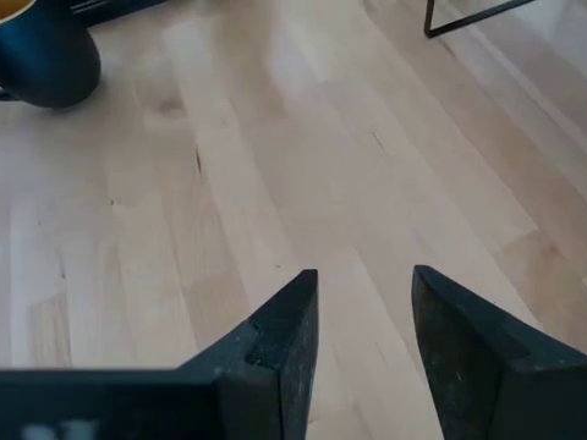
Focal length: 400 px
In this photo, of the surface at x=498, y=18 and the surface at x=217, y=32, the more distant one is the surface at x=217, y=32.
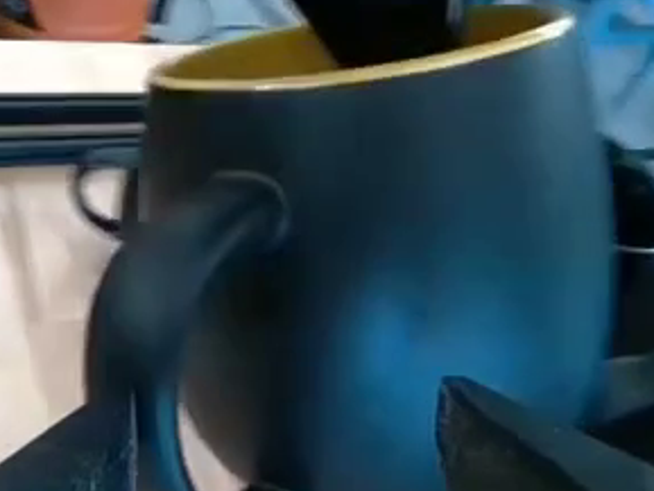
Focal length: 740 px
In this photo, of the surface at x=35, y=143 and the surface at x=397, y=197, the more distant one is the surface at x=35, y=143.
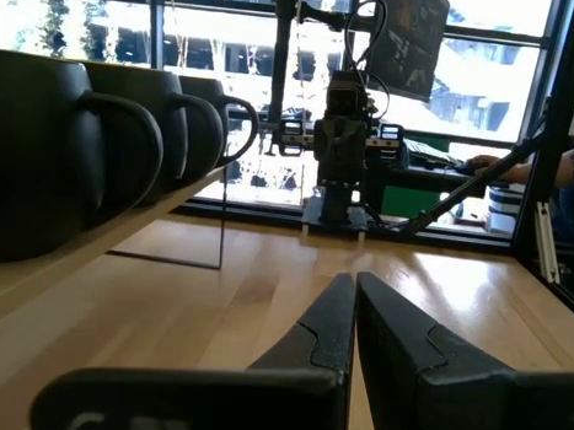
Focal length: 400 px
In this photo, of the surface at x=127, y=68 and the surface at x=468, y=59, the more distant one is the surface at x=468, y=59.
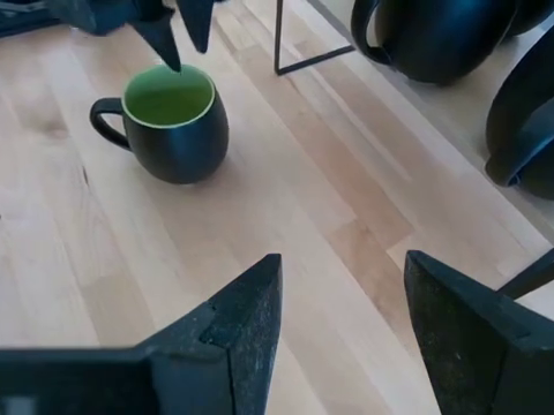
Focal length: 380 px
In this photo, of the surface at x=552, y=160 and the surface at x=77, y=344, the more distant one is the surface at x=77, y=344.
